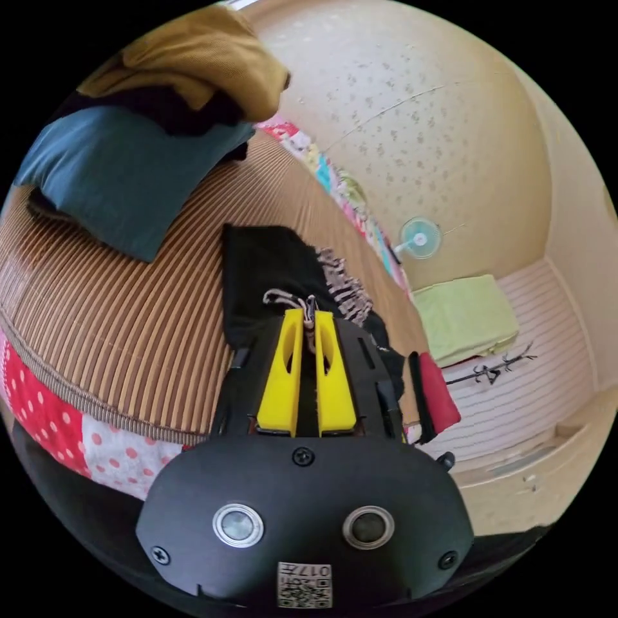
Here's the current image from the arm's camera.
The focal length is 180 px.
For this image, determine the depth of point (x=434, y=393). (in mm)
699 millimeters.

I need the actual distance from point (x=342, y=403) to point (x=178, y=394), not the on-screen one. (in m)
0.149 meters.

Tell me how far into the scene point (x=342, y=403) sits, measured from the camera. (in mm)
68 millimeters.

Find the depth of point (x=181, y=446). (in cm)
11.1 centimeters.

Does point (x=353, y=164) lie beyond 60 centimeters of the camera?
Yes.

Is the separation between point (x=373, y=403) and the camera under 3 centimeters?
No.

